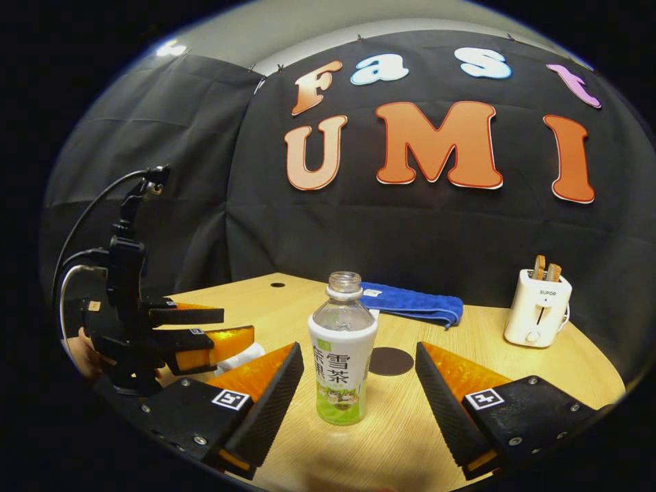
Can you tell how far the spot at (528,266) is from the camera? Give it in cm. 39.5 centimeters
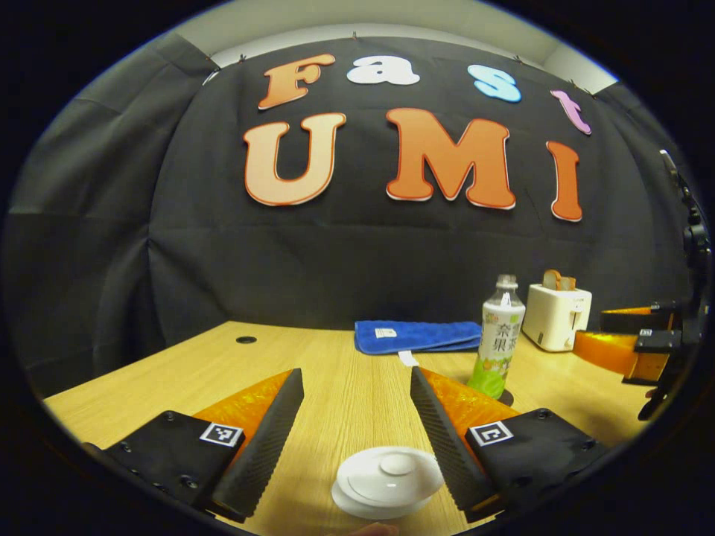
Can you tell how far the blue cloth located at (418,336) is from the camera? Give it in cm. 55.2 centimeters
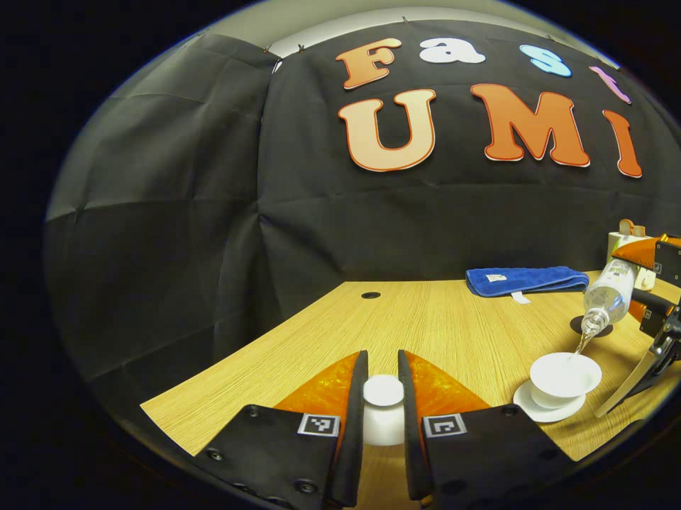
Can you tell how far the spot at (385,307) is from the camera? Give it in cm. 54.0 centimeters
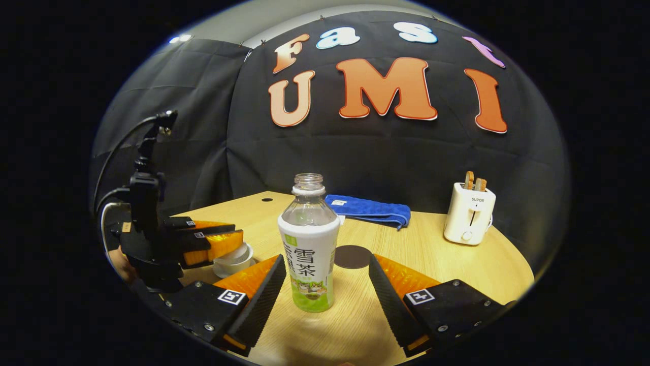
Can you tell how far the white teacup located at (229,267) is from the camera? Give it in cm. 19.8 centimeters
